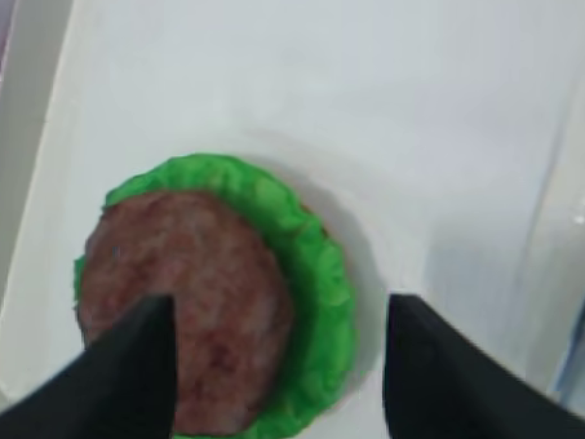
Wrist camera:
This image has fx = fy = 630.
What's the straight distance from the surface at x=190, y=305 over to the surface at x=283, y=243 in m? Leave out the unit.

0.041

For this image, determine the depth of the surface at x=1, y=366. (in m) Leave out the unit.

0.324

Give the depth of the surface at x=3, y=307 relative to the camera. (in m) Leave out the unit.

0.320

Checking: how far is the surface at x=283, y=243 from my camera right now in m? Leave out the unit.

0.230

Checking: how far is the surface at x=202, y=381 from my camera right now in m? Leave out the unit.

0.214

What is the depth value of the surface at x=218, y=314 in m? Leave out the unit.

0.212

